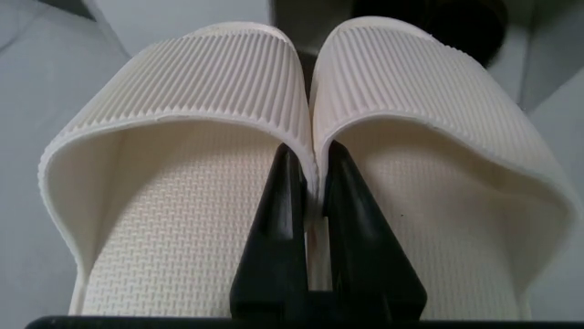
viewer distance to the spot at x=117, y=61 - 91 centimeters
